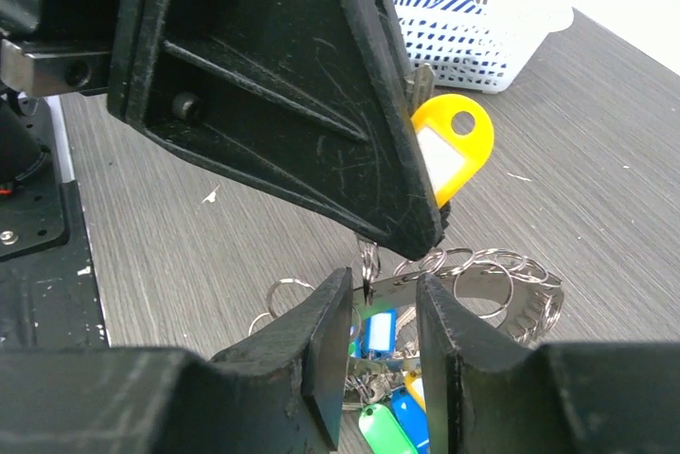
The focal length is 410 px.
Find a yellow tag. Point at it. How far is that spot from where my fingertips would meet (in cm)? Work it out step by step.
Where the fingertips would meet: pixel (382, 281), depth ≈ 14.9 cm
Yellow tag: pixel (456, 141), depth ≈ 10.4 cm
Ahead = object depth − fingertip depth = 10.4 − 14.9 = -4.5 cm
Right of the fingertips ≈ 1.9 cm
Down from the fingertips ≈ -4.1 cm
Distance = √(ahead² + right² + down²) = √((-4.5)² + 1.9² + (-4.1)²) = 6.4 cm
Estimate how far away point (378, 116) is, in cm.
9.7
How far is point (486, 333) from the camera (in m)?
0.09
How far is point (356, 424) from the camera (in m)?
0.26
